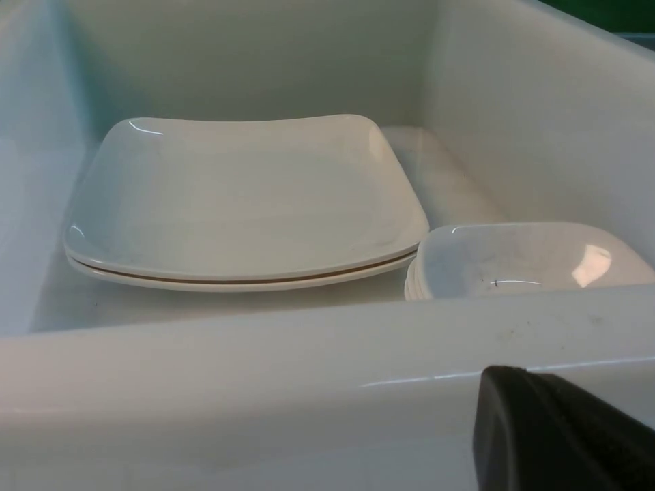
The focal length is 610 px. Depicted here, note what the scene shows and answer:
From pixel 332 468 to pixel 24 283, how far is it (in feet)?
0.89

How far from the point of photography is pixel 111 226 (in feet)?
1.33

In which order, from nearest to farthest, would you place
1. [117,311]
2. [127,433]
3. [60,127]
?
[127,433], [117,311], [60,127]

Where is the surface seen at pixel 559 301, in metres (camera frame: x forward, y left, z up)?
(0.165, -0.060, -0.015)

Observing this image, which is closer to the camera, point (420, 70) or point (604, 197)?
point (604, 197)

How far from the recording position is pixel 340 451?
144mm

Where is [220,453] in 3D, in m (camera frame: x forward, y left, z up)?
(0.139, 0.024, -0.047)

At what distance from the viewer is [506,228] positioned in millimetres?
371

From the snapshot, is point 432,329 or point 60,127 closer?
point 432,329

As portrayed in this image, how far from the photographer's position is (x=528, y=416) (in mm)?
98

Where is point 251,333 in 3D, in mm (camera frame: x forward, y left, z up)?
(150, 19, -22)

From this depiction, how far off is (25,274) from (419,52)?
402mm

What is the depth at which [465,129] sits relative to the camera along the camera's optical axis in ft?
1.76

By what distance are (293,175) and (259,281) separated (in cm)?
14.7

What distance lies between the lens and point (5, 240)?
1.088 feet

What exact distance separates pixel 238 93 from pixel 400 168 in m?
0.18

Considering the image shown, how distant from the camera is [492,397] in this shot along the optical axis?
10.6 cm

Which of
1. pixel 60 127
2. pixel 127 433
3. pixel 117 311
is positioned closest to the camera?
pixel 127 433

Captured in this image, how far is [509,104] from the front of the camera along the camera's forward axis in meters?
0.47

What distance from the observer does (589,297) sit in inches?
6.68

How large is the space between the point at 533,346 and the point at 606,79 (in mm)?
271

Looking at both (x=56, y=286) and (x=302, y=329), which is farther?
(x=56, y=286)

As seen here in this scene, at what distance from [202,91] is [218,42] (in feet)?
0.15
